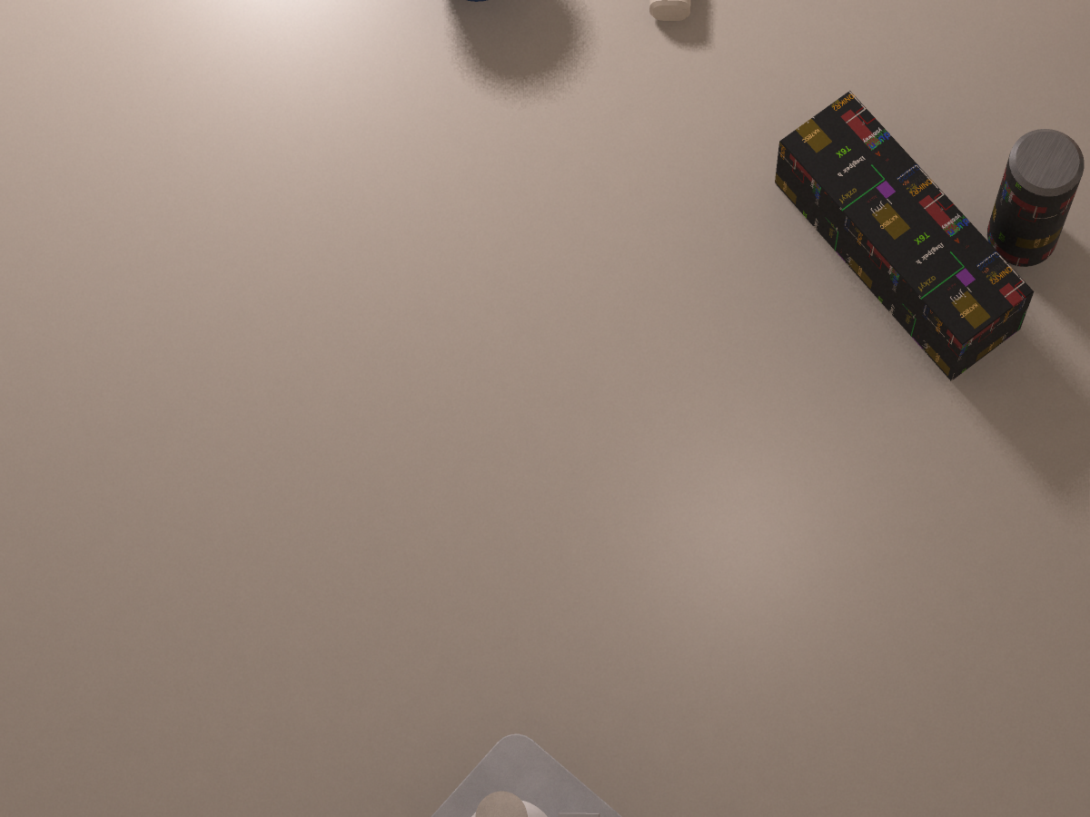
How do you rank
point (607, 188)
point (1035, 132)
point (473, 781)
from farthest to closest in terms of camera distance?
point (607, 188) > point (1035, 132) > point (473, 781)

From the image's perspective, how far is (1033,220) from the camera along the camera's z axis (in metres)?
1.869

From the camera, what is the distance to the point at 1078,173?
1.832 m

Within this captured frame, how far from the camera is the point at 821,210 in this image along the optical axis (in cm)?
193.0

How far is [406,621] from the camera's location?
1.873 meters

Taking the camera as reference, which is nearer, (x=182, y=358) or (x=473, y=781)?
(x=473, y=781)

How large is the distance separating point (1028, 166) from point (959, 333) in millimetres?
128

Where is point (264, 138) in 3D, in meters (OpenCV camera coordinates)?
(-0.218, -0.210, 2.012)

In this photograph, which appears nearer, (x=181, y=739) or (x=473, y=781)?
(x=473, y=781)

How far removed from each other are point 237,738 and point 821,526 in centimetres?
44.9

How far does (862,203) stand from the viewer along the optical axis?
1.894 metres

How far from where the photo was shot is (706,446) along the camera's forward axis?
1.911 m

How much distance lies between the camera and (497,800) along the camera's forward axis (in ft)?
4.904

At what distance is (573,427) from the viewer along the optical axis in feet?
6.299

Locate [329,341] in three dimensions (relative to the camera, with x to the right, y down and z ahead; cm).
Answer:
(-16.3, -5.0, 195.1)

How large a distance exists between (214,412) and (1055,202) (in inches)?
25.04

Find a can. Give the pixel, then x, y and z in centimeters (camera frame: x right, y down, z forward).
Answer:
[1035,196], at (34.8, -15.1, 183.4)

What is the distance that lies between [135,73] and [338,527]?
415 millimetres
